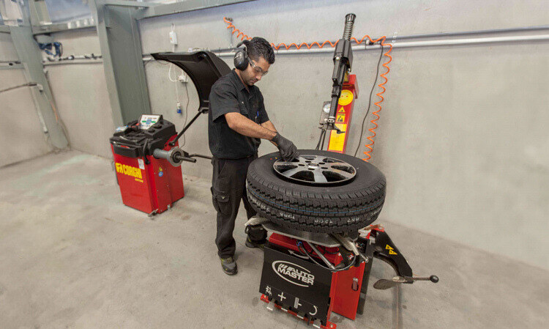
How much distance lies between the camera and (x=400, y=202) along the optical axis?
2154mm

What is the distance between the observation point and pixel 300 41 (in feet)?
6.85

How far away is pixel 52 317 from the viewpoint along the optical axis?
1.33 m

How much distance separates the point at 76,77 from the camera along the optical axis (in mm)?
3463

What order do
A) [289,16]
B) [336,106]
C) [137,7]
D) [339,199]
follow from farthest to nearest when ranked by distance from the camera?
[137,7], [289,16], [336,106], [339,199]

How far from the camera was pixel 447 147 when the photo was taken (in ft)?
6.10

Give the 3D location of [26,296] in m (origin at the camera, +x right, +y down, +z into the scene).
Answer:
(-1.50, 0.80, 1.46)

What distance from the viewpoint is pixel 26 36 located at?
3.43 meters

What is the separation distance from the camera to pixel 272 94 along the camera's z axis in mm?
2377

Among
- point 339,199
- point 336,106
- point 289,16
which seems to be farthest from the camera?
point 289,16

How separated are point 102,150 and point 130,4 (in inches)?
89.0

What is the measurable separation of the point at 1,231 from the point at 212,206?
1748 mm

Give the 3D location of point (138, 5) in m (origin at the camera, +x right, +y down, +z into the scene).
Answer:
(-1.43, -1.68, 2.54)

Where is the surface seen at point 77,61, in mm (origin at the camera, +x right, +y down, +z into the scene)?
(-2743, -1425, 3354)

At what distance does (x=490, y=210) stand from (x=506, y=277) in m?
0.46

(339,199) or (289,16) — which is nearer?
(339,199)

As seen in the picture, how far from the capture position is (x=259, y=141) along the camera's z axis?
1642 millimetres

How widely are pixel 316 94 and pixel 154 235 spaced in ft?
6.07

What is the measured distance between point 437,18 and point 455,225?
5.18 ft

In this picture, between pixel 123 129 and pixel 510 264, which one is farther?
pixel 123 129

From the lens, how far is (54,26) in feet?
10.8

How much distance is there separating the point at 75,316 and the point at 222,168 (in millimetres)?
1146

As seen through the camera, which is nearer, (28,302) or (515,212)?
(28,302)
